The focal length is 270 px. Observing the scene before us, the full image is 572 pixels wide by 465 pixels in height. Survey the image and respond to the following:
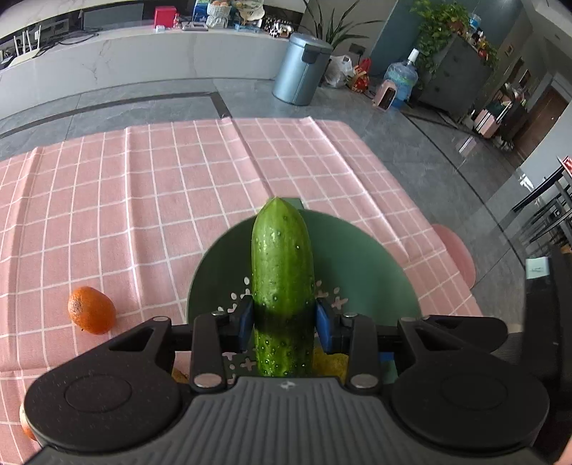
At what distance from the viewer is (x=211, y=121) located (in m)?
0.40

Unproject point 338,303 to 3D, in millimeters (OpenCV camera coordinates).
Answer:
(55, 65, 273)

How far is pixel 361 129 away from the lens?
146.1cm

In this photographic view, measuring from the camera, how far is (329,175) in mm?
409

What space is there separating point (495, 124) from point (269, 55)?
3.37 metres

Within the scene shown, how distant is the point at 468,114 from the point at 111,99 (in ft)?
12.53

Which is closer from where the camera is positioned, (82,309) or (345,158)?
(82,309)

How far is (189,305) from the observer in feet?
0.55

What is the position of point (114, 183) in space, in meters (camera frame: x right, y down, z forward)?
(-0.218, -0.074, 0.282)

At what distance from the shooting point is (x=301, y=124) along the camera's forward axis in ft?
1.56

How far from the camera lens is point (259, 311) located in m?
0.14

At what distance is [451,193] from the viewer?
139.8 cm

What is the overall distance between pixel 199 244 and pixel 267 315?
167 millimetres

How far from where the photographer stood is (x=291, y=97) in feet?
4.42

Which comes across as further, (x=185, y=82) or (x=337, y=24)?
(x=337, y=24)

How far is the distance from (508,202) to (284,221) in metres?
2.72

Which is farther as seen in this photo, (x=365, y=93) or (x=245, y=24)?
(x=365, y=93)

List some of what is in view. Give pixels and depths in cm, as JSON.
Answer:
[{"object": "green colander", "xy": [357, 250], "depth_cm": 24.1}, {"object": "green cucumber", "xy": [282, 268], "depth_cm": 13.1}, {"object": "pink stool", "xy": [457, 250], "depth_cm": 69.3}, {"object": "pink checked cloth", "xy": [143, 197], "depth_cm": 28.4}]
